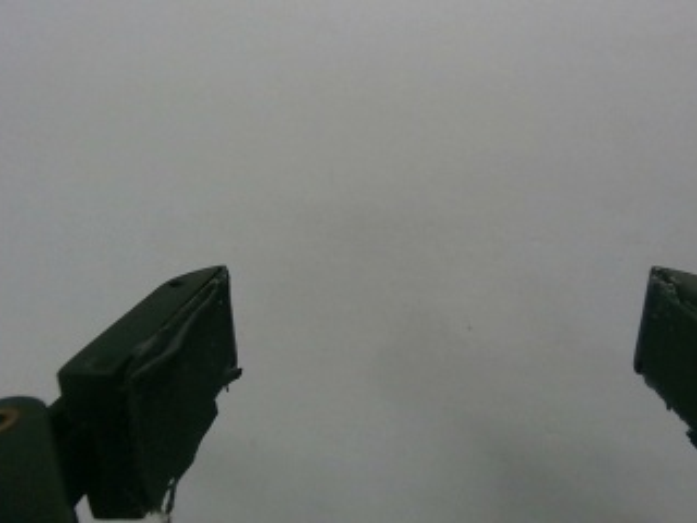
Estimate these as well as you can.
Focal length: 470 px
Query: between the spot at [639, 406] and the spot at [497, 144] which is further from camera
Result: The spot at [497, 144].
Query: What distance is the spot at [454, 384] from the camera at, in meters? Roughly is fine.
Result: 0.15m.
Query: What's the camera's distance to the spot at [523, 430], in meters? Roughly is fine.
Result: 0.14m.
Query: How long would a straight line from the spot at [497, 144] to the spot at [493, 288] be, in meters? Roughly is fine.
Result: 0.08m.
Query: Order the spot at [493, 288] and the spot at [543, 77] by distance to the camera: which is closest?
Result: The spot at [493, 288].
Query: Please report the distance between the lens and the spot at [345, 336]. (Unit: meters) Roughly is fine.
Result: 0.16m.
